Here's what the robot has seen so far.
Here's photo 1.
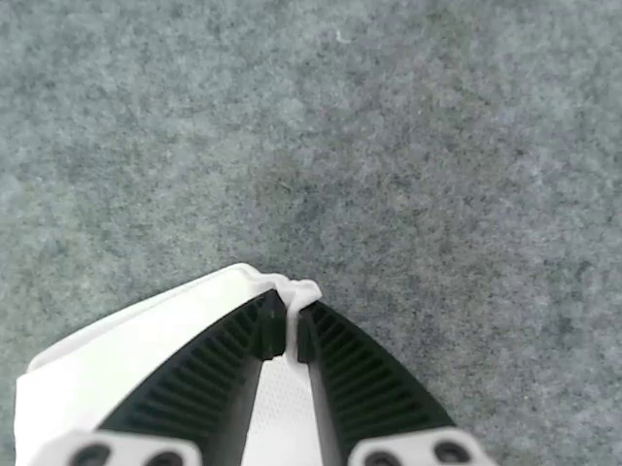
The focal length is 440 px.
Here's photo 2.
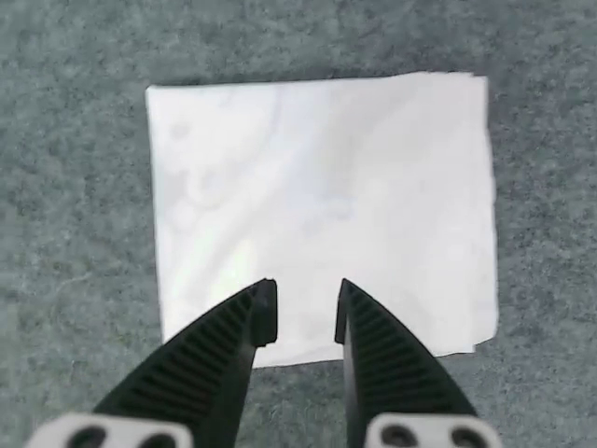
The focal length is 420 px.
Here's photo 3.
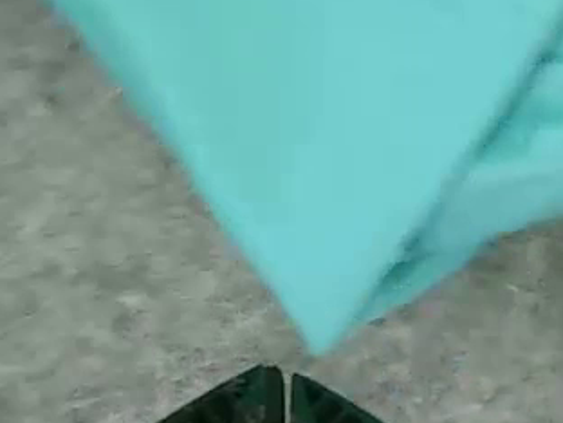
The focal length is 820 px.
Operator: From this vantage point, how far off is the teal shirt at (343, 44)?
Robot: Around 17.4 cm.
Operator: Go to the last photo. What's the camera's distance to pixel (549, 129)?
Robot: It's 17.3 cm away.
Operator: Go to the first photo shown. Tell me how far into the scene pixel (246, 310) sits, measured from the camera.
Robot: 12.2 cm, roughly.
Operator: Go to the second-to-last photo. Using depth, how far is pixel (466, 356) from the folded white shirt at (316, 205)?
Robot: Around 12.0 cm, point to point.
